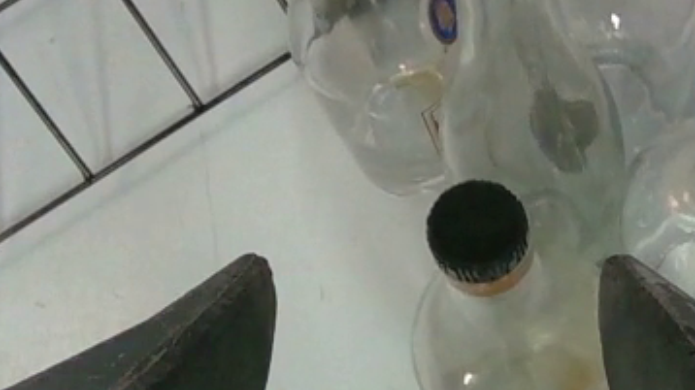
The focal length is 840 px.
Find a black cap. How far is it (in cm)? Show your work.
Location: (478, 214)
Endpoints: (478, 181), (478, 282)
Span in pixels = 282 - 181 = 101 px
Actual span: about 2.8 cm
Depth = focal length * actual span / span in pixels = 840 * 2.8 / 101 = 23.3 cm
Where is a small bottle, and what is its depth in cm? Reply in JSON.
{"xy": [505, 342], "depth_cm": 28.3}
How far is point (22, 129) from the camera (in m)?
0.60
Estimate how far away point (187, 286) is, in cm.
52.2
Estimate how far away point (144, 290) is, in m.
0.53
